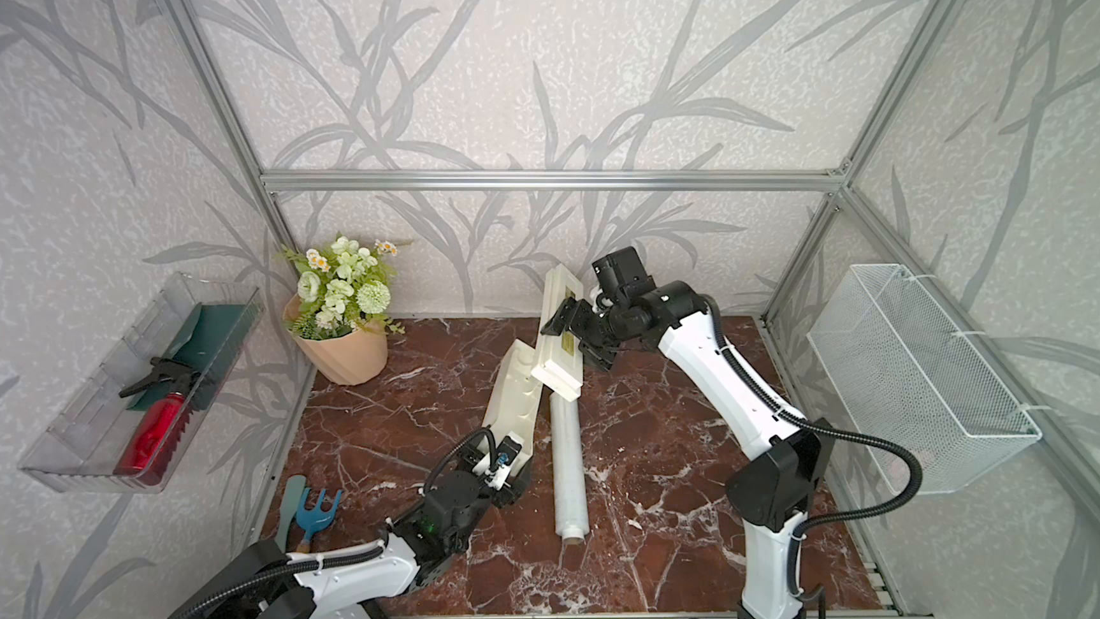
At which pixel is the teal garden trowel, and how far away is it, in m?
(294, 489), 0.916 m
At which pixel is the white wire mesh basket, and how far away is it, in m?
(942, 397), 0.624 m
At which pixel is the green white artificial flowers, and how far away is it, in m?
(345, 289), 0.883 m
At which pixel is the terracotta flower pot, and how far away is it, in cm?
(358, 356), 97.0 cm
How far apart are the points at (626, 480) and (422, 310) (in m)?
0.687
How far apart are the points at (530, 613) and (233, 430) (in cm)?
65.7
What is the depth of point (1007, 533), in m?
0.669
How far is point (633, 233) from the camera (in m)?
1.091
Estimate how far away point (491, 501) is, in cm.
73.3
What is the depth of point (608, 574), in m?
0.831
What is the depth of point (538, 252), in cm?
113.0
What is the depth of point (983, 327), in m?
0.698
